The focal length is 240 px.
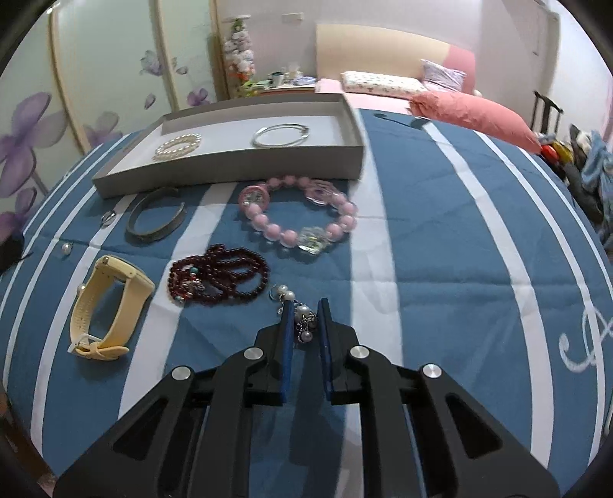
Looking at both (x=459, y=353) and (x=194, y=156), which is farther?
(x=194, y=156)

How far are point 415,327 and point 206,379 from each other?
0.108 m

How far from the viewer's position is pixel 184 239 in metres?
0.167

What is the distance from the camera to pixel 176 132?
332 mm

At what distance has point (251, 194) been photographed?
0.590ft

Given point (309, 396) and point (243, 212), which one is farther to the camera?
point (243, 212)

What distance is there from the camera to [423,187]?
199 millimetres

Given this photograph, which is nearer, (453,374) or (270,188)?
(453,374)

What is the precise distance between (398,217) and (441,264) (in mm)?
51

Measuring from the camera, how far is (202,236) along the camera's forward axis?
6.65 inches

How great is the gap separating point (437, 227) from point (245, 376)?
16.7 cm

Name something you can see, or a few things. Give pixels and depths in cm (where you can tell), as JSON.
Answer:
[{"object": "grey tray", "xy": [245, 169], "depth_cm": 19.7}, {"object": "yellow strap", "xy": [105, 307]}, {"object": "pink bead bracelet", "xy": [299, 215]}, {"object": "dark red bead strand", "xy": [218, 276]}, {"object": "dark bangle", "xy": [156, 219]}, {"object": "silver bangle", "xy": [281, 135]}]

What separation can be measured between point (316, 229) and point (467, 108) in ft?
3.823

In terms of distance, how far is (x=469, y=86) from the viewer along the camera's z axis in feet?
4.505

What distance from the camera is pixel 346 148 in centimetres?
17.9

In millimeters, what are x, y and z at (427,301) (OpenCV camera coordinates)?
(73, 32, 127)

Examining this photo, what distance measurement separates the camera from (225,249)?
15.5 centimetres

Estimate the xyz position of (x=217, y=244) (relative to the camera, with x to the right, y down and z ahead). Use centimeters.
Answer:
(-6.3, -0.3, 15.9)
